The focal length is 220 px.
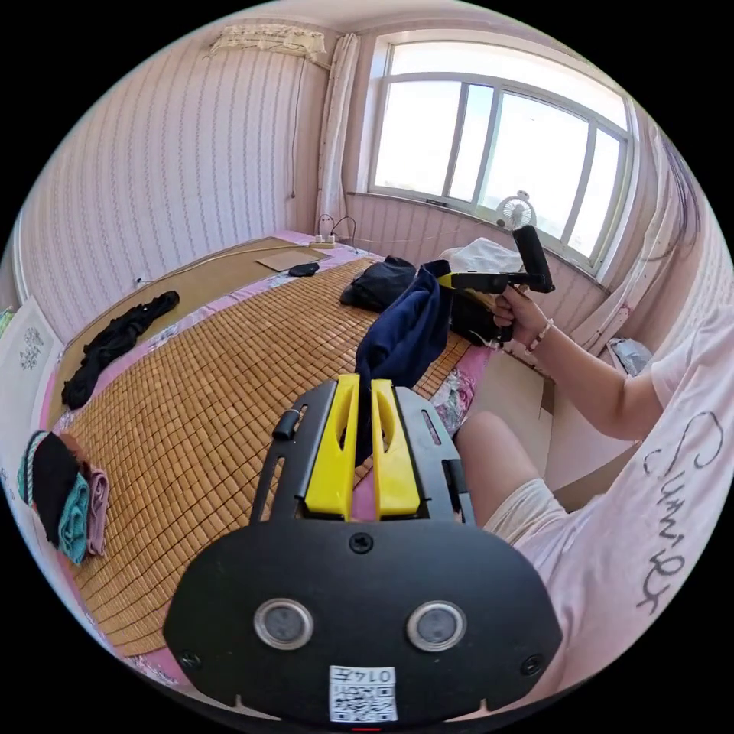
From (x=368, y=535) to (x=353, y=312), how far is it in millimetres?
882

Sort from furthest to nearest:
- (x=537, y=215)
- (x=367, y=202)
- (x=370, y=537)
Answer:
1. (x=367, y=202)
2. (x=537, y=215)
3. (x=370, y=537)

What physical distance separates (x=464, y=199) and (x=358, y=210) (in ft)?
3.437

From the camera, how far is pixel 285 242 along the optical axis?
1545 mm

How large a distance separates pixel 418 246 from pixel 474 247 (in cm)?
113.8

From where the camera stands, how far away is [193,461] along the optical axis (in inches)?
15.51

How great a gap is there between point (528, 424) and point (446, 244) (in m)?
1.540

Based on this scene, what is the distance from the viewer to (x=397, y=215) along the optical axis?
164.7cm

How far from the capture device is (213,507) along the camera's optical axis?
337 millimetres

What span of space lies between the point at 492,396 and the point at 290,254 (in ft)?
5.779

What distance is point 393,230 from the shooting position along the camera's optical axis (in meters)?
1.750

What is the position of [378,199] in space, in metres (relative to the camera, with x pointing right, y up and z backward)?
(0.067, 1.652, -1.653)

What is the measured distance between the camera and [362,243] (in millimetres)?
2008

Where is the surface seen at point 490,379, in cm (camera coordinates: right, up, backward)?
(91.0, -4.8, -148.8)

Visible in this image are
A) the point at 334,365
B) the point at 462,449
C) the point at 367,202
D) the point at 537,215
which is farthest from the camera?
the point at 367,202

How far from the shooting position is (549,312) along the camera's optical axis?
1288mm

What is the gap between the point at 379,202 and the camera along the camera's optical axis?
166.3cm

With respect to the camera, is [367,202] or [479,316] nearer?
[479,316]

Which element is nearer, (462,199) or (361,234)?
(462,199)

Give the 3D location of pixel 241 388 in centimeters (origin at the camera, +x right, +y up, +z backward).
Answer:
(-38.0, -4.5, -56.4)

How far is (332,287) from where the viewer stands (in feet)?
3.334

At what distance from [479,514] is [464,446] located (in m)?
0.170
